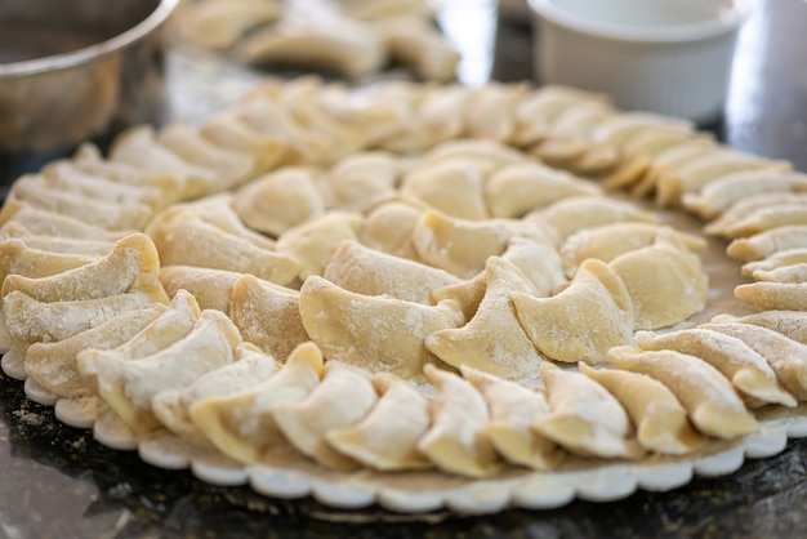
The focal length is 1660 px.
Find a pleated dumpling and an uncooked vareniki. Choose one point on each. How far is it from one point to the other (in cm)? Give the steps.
Pleated dumpling: pixel (160, 369), depth ≈ 72.1 cm
Uncooked vareniki: pixel (725, 361), depth ≈ 73.8 cm
Difference in the image plane ≈ 24.9 cm
Depth difference = 73.8 - 72.1 = 1.7 cm
Distance = √(difference in the image plane² + depth difference²) = √(24.9² + 1.7²) = 25.0 cm
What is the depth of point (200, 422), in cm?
69.9
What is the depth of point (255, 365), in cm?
73.4
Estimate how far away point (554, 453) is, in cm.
71.1
